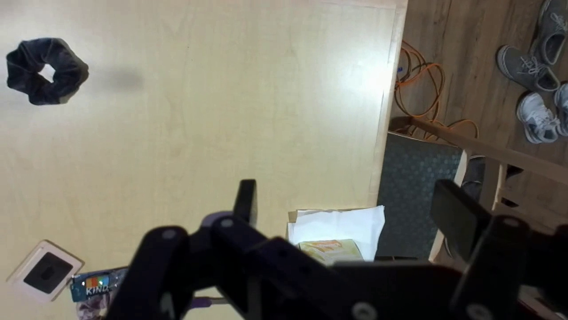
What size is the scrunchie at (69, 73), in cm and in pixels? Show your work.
Actual size ≈ 10.1 cm
Opposite edges: (22, 92), (68, 46)
Size in the image = √((68 - 22)² + (92 - 46)²) = 65 px
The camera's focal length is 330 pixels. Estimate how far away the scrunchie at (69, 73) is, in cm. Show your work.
Distance from the camera = focal length × actual size / size in the image = 330 × 10.1 / 65 = 51.3 cm
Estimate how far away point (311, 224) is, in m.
0.647
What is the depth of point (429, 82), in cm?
142.0
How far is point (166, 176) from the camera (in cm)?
58.6
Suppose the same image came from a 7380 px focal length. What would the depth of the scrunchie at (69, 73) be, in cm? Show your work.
Distance from the camera = focal length × actual size / size in the image = 7380 × 10.1 / 65 = 1146.7 cm
